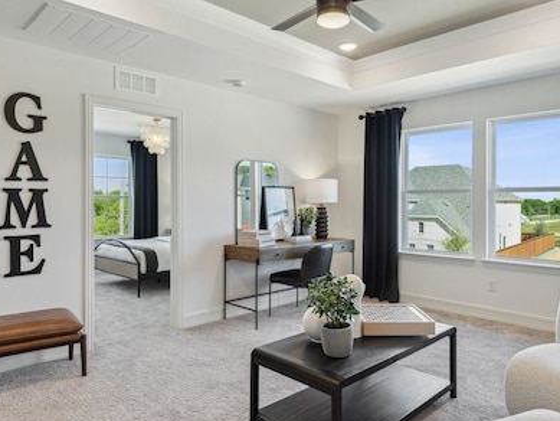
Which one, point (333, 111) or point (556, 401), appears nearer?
point (556, 401)

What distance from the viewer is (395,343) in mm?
2359

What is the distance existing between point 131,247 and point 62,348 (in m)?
2.56

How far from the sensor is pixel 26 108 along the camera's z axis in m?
3.25

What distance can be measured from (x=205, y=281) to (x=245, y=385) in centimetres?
164

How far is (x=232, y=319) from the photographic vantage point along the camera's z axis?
453 cm

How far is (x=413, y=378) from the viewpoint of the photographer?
2.76 meters

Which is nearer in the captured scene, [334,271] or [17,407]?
[17,407]

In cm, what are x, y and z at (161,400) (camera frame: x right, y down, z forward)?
(-73, 117, 273)

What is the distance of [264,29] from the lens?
11.6ft

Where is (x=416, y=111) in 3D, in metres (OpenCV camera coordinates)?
(1.60, -1.15, 5.06)

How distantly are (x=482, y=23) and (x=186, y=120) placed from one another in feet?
8.94

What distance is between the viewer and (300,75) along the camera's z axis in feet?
13.0

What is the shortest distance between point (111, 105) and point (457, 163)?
361 centimetres

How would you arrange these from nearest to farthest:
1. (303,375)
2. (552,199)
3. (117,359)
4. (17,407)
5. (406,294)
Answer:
(303,375) < (17,407) < (117,359) < (552,199) < (406,294)

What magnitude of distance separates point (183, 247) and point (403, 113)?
2.95 m

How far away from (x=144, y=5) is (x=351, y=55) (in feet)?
7.10

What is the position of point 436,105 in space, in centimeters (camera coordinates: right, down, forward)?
(177, -118, 488)

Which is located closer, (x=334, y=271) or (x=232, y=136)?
(x=232, y=136)

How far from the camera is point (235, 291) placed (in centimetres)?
468

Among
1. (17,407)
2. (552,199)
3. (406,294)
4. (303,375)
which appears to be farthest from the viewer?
(406,294)

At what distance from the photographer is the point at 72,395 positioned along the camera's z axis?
2780mm

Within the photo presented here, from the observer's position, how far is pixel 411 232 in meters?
5.27
